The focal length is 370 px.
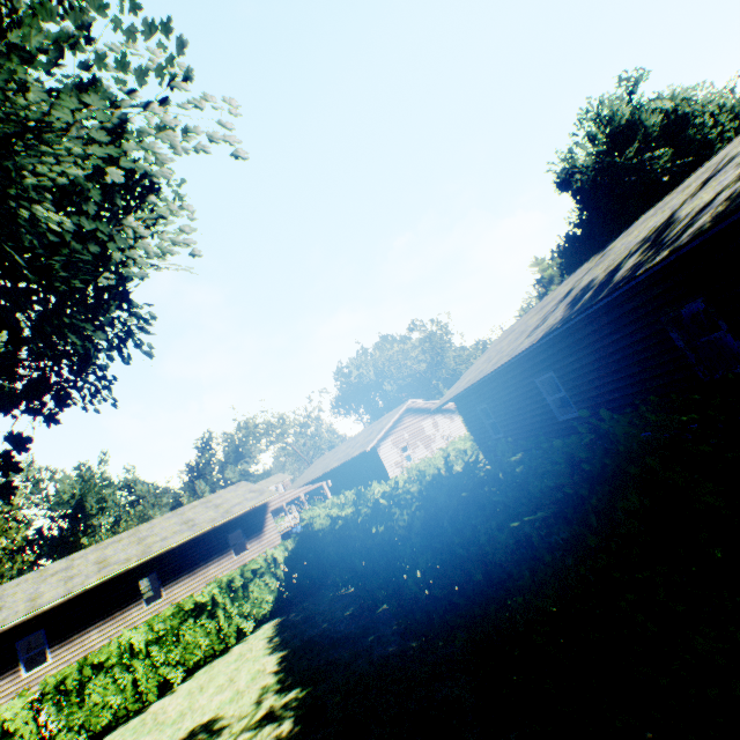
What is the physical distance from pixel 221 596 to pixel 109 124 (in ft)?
49.4

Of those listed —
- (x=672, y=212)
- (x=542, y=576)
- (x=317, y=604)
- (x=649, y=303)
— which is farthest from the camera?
(x=317, y=604)

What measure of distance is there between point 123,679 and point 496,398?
15960 mm

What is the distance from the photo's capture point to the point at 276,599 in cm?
1427

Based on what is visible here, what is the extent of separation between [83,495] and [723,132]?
128534 mm

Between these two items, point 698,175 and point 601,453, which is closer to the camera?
point 601,453

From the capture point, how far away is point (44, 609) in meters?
18.3

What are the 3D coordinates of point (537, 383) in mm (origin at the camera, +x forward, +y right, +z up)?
(12859, 5807, -462)

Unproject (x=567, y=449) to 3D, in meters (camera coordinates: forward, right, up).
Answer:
(2.94, 1.57, -0.63)

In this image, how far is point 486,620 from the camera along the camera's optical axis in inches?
182

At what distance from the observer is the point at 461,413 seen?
63.5 feet

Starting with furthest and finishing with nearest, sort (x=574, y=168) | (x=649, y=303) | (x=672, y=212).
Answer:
(x=574, y=168), (x=672, y=212), (x=649, y=303)

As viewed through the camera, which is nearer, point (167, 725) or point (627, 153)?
point (167, 725)

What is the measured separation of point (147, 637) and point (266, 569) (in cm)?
415

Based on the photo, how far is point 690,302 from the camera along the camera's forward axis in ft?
24.6

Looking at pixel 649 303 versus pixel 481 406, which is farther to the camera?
pixel 481 406

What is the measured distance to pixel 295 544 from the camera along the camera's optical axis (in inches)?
609

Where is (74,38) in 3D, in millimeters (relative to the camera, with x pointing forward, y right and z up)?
(8062, -6437, 7218)

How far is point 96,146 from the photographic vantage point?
25.0ft

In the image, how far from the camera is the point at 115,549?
2234cm

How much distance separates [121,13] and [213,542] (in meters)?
24.3

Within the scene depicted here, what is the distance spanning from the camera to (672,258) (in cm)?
637

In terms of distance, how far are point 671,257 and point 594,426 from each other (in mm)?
5735
